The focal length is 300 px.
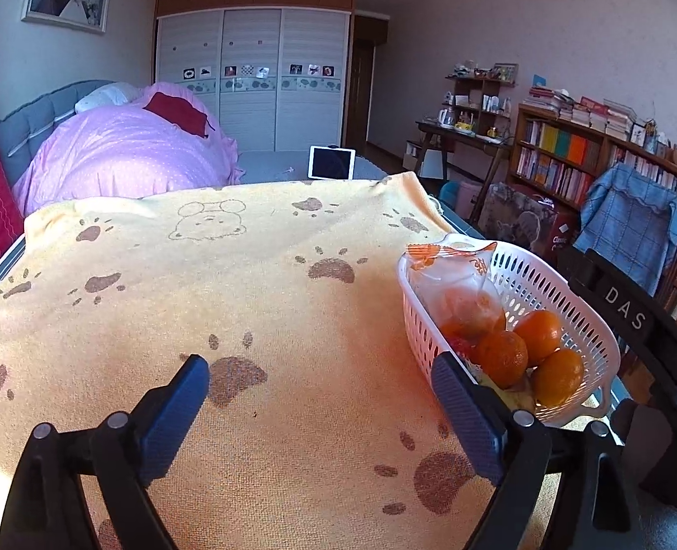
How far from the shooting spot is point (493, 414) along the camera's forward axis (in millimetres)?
67

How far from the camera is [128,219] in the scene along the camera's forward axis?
346 millimetres

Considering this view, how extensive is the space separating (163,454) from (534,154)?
249.5 centimetres

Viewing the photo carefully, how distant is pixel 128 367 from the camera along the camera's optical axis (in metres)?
0.178

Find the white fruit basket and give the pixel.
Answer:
(565, 292)

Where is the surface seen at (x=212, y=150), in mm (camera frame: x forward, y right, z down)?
(1347, -630, -632)

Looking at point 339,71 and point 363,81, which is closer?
point 339,71

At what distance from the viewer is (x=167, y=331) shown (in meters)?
0.212

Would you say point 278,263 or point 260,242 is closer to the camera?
point 278,263

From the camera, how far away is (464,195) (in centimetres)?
252.6

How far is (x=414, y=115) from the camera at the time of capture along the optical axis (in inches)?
141.68

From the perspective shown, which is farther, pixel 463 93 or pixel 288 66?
pixel 288 66

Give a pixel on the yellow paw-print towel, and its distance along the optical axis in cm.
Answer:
(225, 292), 25.7 cm

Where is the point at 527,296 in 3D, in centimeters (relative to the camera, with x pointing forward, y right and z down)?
(25.0, 18.2, 2.1)

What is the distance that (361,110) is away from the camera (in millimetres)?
5034

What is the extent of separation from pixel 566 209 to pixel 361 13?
470.8 centimetres

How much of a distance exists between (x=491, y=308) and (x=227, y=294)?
8.45 inches

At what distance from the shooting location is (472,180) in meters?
2.689

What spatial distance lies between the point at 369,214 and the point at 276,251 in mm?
153
